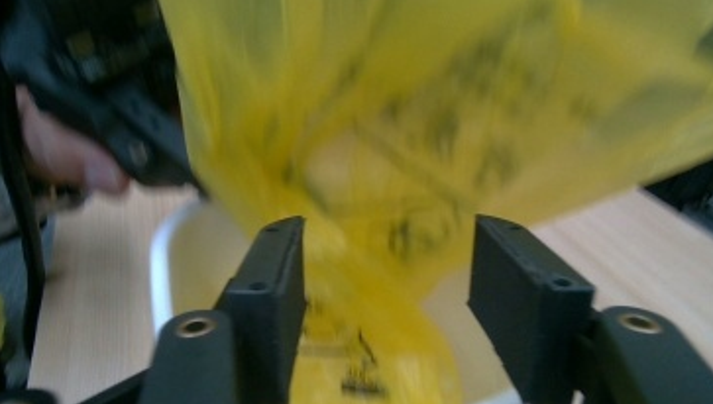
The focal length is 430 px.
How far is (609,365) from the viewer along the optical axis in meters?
0.062

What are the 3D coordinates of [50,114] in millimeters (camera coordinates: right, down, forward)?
(-118, -34, 163)

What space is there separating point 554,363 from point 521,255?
0.79 inches

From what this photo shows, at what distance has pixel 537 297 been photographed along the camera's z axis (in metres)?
0.072

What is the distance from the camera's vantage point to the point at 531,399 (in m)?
0.076

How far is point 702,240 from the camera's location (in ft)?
1.405

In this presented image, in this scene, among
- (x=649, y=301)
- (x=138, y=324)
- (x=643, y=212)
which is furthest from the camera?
(x=643, y=212)

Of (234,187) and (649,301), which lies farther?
(649,301)

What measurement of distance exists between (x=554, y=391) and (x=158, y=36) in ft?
0.589

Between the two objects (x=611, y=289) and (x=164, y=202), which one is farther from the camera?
(x=164, y=202)

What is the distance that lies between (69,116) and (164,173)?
0.137ft

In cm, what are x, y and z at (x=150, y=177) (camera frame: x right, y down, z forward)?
(-7.5, -0.9, 15.4)

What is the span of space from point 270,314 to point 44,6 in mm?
142

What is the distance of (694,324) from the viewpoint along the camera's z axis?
0.341 m

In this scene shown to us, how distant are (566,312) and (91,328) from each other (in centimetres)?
32.7

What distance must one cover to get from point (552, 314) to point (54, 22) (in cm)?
17.6

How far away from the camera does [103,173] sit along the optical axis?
0.167 metres

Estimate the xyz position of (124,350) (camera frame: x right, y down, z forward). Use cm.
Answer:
(-15.9, 10.2, 28.7)

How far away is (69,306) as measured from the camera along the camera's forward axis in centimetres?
31.1

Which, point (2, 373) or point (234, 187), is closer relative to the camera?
point (234, 187)

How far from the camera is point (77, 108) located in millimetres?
153

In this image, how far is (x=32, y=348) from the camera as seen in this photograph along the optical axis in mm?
314

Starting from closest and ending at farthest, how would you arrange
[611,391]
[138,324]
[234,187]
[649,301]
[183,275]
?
[611,391] < [234,187] < [183,275] < [138,324] < [649,301]
